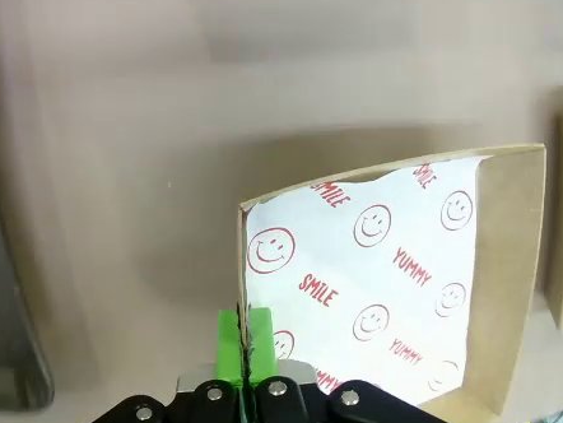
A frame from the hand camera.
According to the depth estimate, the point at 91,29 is nineteen centimetres from the camera.
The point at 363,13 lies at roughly twenty centimetres from the camera.
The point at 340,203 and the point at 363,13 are ten centimetres apart.
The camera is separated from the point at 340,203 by sixteen centimetres.
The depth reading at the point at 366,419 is nine centimetres.
